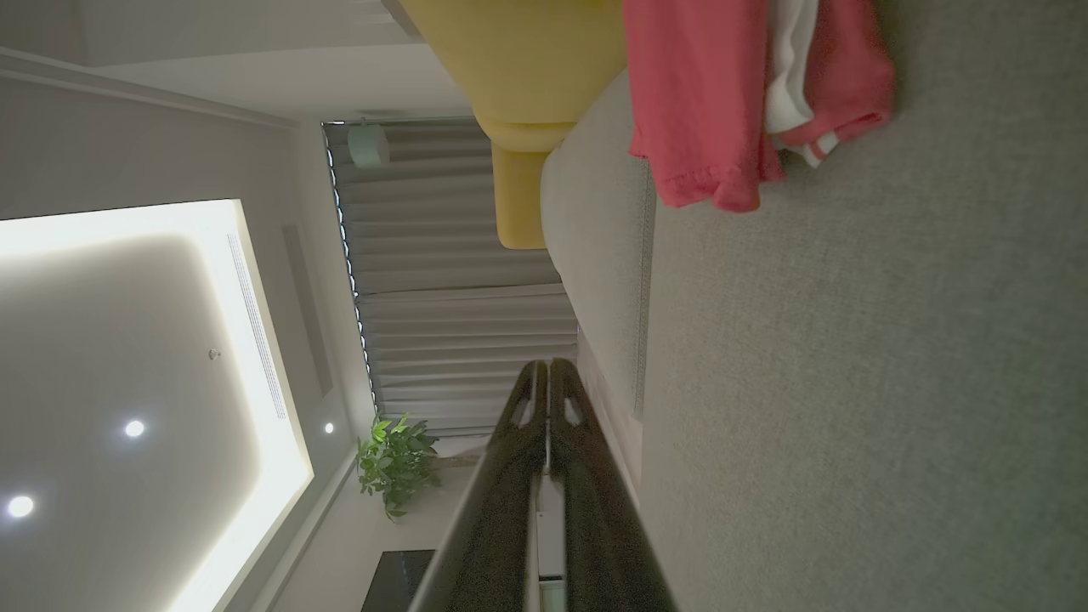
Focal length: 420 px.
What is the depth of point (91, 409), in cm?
186.3
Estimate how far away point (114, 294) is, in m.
1.975
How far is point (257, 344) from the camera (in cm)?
302.6
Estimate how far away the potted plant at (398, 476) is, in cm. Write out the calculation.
Actual span ≈ 73.1 cm
Edges: (393, 427), (402, 515)
Apparent span = sqrt((402 - 393)^2 + (515 - 427)^2) = 88 px
Distance from the camera = focal length * actual span / apparent span = 420 * 73.1 / 88 = 348.9 cm
